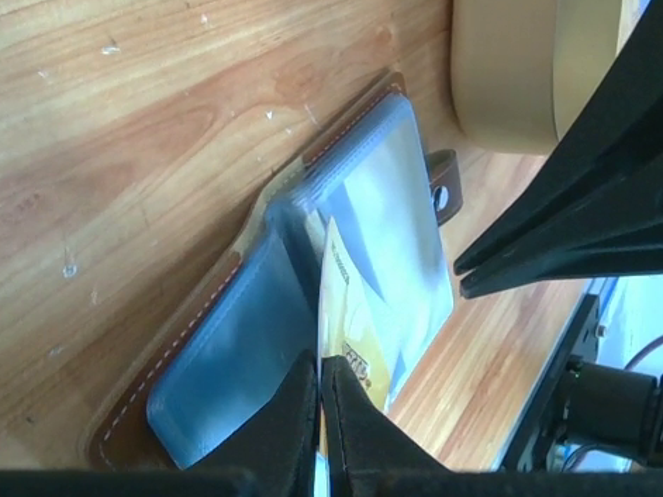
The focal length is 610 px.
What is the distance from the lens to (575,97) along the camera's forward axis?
30.1 centimetres

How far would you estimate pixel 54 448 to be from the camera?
4.83 inches

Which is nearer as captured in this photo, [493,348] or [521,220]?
[521,220]

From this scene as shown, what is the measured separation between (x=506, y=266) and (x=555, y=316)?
0.843 ft

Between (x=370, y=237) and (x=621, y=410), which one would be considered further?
(x=621, y=410)

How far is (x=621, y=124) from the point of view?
0.17 meters

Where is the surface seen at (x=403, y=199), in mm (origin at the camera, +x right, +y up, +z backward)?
(23, 15, -196)

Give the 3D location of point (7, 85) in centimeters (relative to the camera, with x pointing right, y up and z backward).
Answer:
(-5.7, 2.9, -10.8)

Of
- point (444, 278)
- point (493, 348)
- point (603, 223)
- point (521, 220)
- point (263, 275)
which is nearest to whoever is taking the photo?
point (263, 275)

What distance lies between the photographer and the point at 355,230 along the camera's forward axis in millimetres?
177

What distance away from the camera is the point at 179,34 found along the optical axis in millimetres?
138

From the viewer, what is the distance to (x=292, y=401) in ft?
0.35

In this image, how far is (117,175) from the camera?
0.421ft

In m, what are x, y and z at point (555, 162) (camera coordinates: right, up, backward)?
(0.068, 0.026, -0.186)

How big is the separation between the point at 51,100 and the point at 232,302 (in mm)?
58

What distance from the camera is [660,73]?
0.15m

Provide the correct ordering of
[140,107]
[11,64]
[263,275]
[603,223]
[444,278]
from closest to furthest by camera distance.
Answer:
[11,64] < [140,107] < [263,275] < [603,223] < [444,278]

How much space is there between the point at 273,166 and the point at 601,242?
10.6cm

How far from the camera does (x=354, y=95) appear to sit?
0.645 feet

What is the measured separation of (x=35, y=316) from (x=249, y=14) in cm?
8.9

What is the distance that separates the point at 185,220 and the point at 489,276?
11.2 cm

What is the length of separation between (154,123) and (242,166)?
0.03 meters

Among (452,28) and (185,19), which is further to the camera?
(452,28)
